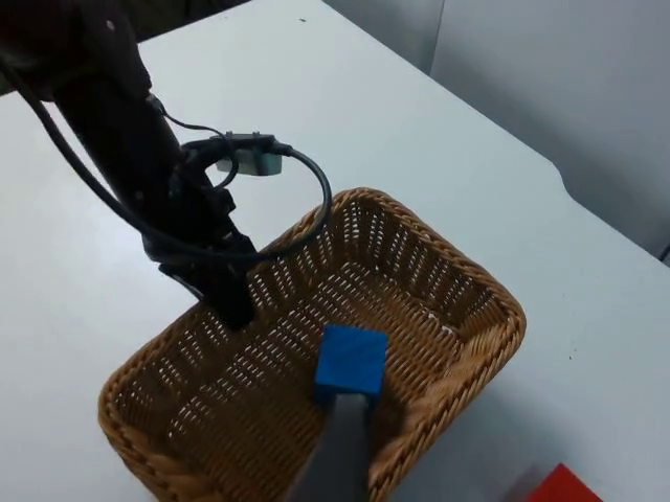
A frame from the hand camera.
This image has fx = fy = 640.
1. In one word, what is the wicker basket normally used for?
Storage
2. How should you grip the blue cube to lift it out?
Gently, by two opposite sides.
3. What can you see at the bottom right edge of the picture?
It is a red, straight-edged object like a block, partly cut off by the edge of the picture.
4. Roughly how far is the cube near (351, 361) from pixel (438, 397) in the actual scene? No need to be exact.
73 mm.
